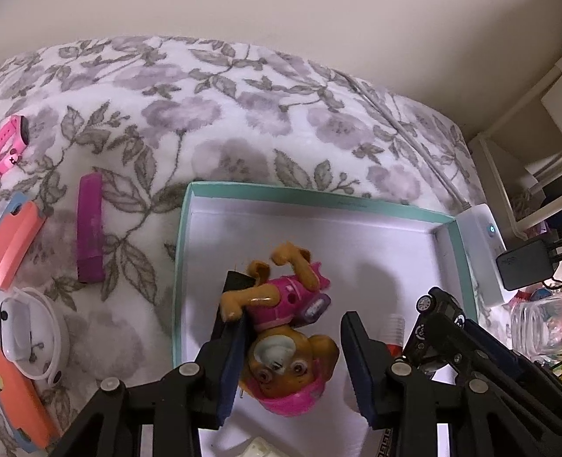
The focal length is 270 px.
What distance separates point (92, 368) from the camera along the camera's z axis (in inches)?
4.72

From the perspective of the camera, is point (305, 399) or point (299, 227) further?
point (299, 227)

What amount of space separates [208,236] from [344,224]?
0.104 m

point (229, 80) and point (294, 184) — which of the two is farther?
point (229, 80)

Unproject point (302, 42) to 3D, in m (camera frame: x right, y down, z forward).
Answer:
(0.026, -0.253, 0.302)

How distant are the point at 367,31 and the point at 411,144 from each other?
0.172 m

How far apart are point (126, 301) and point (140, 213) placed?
0.061 m

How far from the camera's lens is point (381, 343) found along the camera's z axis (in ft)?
0.287

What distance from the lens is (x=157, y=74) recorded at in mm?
229

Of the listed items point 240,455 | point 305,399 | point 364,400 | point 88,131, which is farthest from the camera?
point 88,131

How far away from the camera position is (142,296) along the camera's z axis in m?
0.150

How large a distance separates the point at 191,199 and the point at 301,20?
28.6 centimetres

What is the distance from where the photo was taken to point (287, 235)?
0.626 feet

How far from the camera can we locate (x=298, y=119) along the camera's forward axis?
249 mm

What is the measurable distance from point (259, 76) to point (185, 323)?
25.5 centimetres

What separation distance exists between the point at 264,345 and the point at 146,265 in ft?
0.330

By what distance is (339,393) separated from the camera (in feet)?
0.502

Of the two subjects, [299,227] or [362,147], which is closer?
[299,227]

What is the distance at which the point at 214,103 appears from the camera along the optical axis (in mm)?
229

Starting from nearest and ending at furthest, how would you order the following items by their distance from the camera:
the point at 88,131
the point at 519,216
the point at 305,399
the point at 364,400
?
the point at 364,400 < the point at 305,399 < the point at 88,131 < the point at 519,216

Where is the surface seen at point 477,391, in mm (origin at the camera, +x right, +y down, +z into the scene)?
(60, 48, 54)

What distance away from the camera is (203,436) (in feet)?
0.396

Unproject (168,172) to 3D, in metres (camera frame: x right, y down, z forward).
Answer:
(-0.085, -0.043, 0.189)
